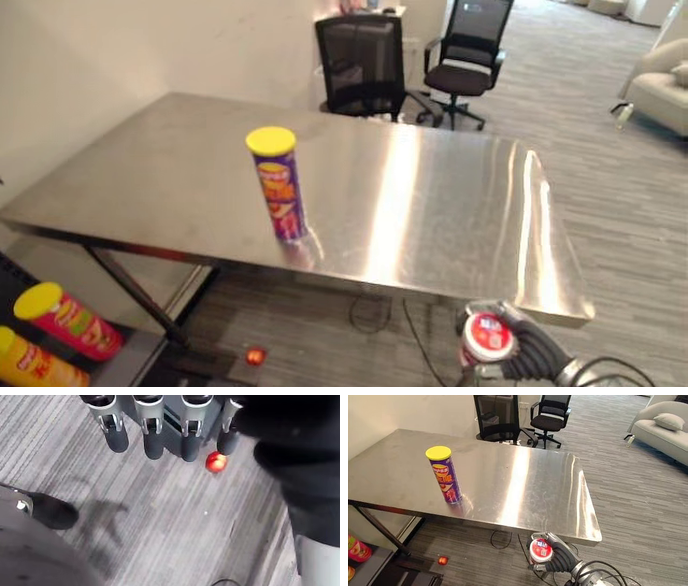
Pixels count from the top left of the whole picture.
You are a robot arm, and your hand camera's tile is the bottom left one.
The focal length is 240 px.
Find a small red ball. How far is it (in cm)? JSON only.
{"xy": [216, 463], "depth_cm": 69.3}
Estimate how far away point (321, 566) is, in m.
0.087
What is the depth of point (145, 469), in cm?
65.1
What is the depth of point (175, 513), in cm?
68.8
